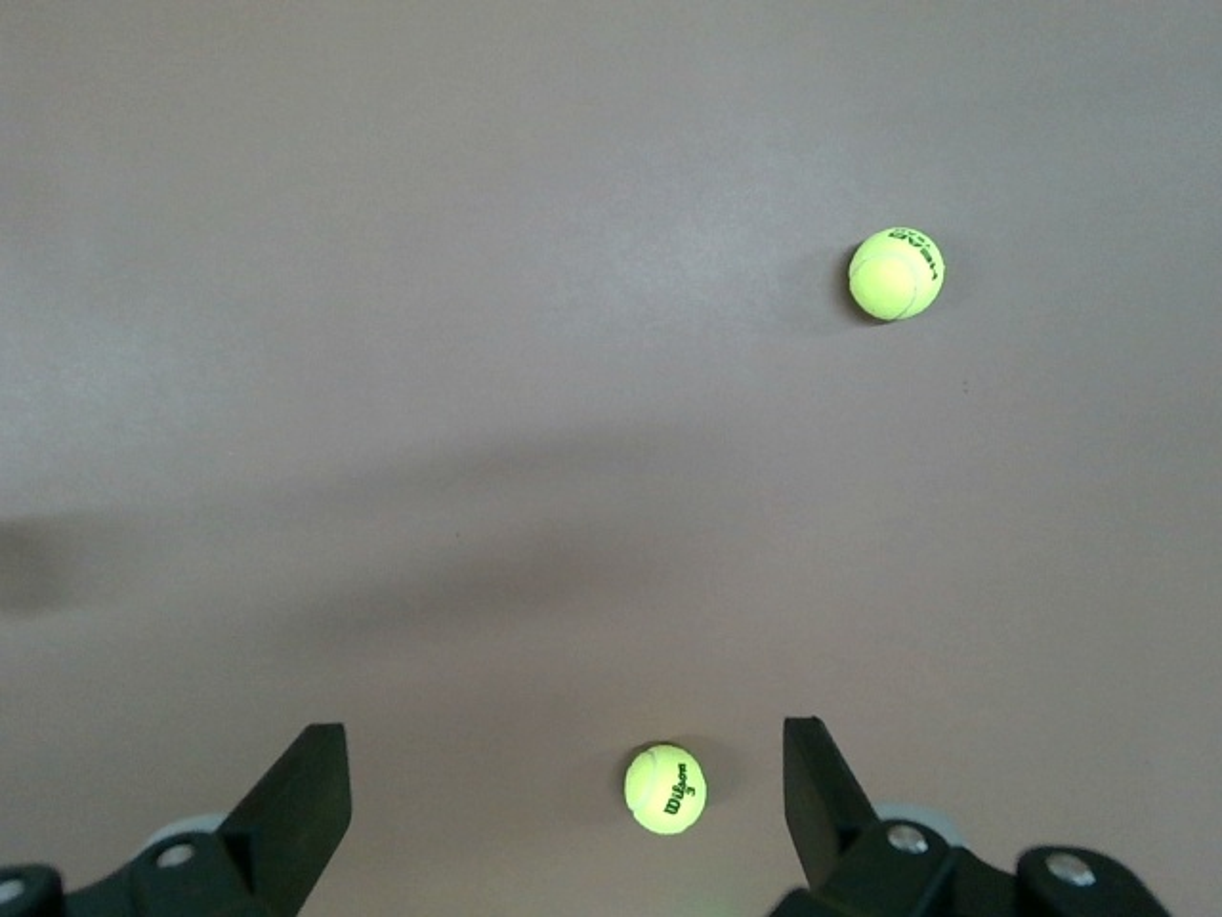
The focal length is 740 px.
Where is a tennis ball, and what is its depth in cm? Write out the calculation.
Position in the image: (898, 268)
Endpoints: (865, 242), (928, 305)
Size in pixels = sqrt((928 - 865)^2 + (305 - 242)^2) = 89 px
Actual size ≈ 6.5 cm
Depth = focal length * actual size / size in pixels = 740 * 6.5 / 89 = 54.0 cm
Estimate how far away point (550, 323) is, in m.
0.591
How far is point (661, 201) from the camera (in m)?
0.574
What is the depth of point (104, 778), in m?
0.658
